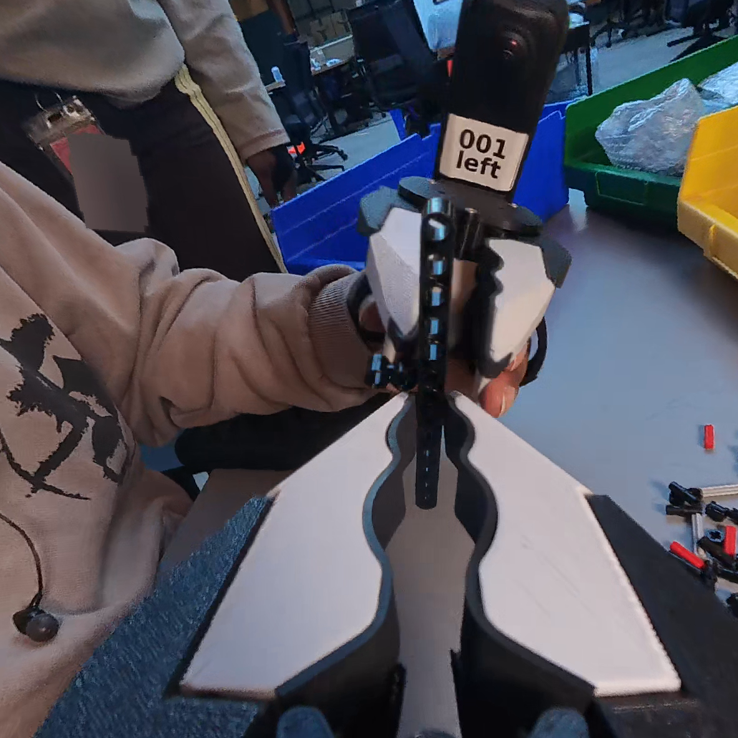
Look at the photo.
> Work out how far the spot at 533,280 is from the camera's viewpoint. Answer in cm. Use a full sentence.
In camera coordinates, the spot at 533,280 has a depth of 18.9 cm.
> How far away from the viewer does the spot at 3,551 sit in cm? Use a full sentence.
The distance from the camera to the spot at 3,551 comes out to 25.7 cm.
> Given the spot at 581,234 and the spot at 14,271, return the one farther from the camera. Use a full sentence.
Ranking the spot at 581,234 and the spot at 14,271 by depth, the farther comes out as the spot at 581,234.
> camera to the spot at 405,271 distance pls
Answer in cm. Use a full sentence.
The depth of the spot at 405,271 is 17.1 cm.
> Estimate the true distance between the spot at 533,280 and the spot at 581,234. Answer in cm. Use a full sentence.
The Euclidean distance from the spot at 533,280 to the spot at 581,234 measures 39.1 cm.
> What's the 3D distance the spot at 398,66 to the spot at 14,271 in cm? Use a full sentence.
Measured in 3D, the distance from the spot at 398,66 to the spot at 14,271 is 371.1 cm.
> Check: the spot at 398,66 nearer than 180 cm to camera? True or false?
false
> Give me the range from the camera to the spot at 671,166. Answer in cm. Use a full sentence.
The spot at 671,166 is at a depth of 44.1 cm.
